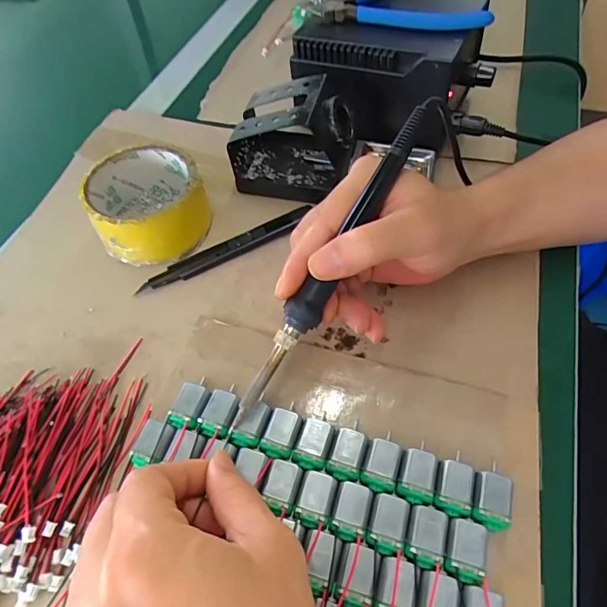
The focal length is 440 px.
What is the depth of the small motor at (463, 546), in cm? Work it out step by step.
Edge pixels: (470, 519), (463, 582)
Physical size ≈ 3.2 cm
Apparent size = sqrt((470 - 463)^2 + (582 - 519)^2) = 63 px
Depth = focal length * physical size / apparent size = 440 * 3.2 / 63 = 22.3 cm
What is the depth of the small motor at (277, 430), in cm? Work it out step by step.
Edge pixels: (290, 410), (272, 457)
Physical size ≈ 3.0 cm
Apparent size = sqrt((290 - 272)^2 + (457 - 410)^2) = 50 px
Depth = focal length * physical size / apparent size = 440 * 3.0 / 50 = 26.4 cm
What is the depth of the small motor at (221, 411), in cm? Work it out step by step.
Edge pixels: (231, 390), (210, 437)
Physical size ≈ 3.1 cm
Apparent size = sqrt((231 - 210)^2 + (437 - 390)^2) = 51 px
Depth = focal length * physical size / apparent size = 440 * 3.1 / 51 = 26.7 cm
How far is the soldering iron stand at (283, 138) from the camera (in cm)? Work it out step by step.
Edge pixels: (226, 145), (355, 145)
Physical size ≈ 10.6 cm
Apparent size = 355 - 226 = 129 px
Depth = focal length * physical size / apparent size = 440 * 10.6 / 129 = 36.2 cm
